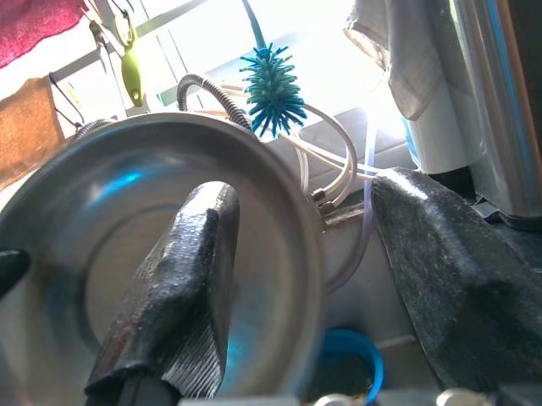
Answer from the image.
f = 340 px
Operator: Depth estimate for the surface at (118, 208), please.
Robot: 0.194 metres
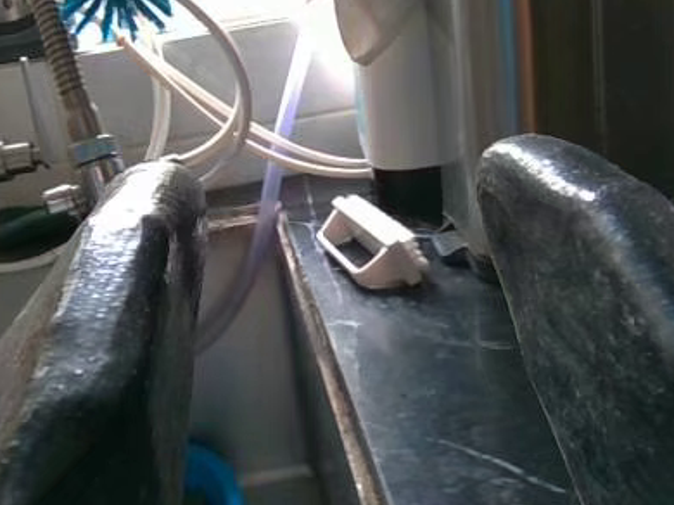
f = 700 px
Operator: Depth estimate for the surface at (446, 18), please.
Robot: 0.327 metres
